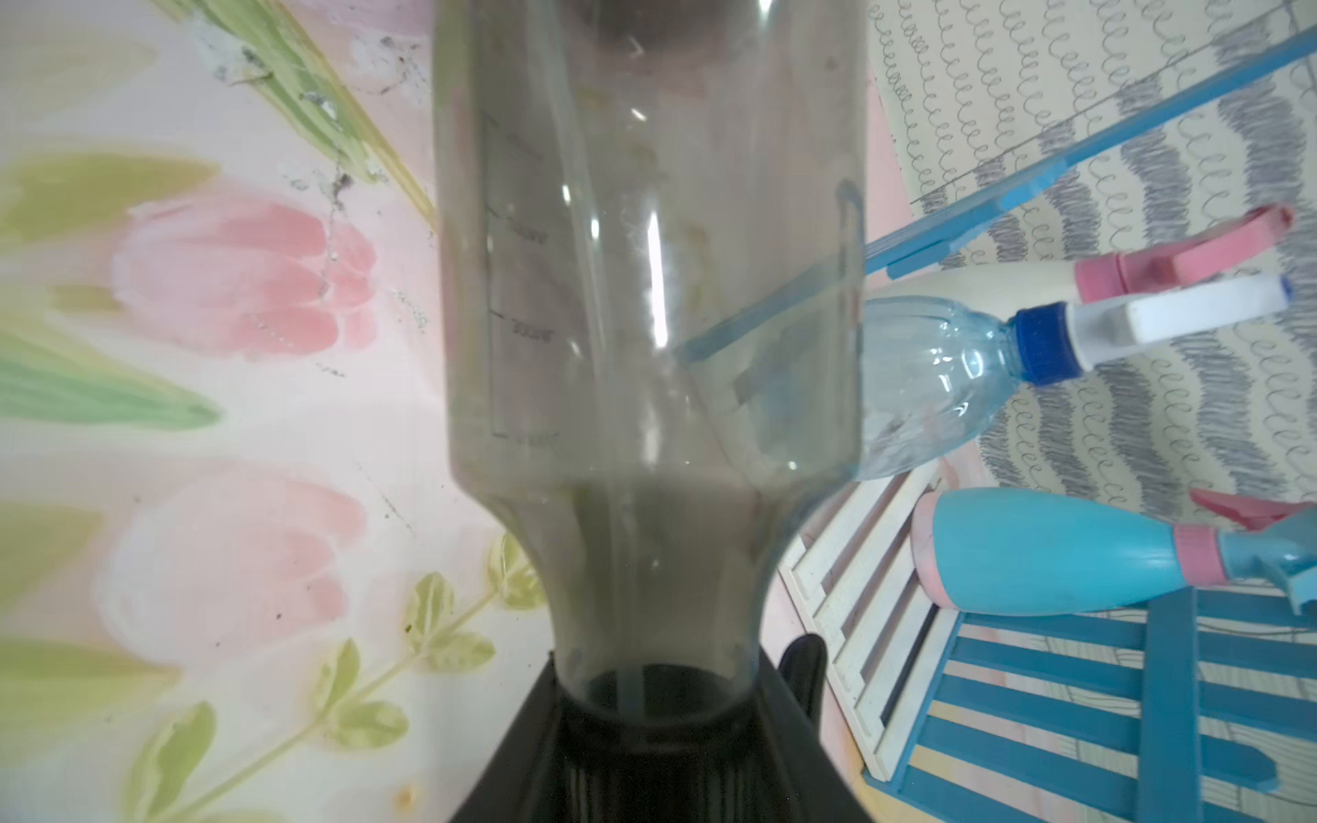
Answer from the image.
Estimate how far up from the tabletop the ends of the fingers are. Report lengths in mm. 118
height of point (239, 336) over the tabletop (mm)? 0
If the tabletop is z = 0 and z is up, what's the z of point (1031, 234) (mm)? 69
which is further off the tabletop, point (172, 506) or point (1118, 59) point (1118, 59)
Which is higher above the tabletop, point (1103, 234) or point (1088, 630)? point (1103, 234)
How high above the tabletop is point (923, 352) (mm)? 108
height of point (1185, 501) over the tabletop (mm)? 117
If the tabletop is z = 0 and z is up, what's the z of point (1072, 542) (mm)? 101
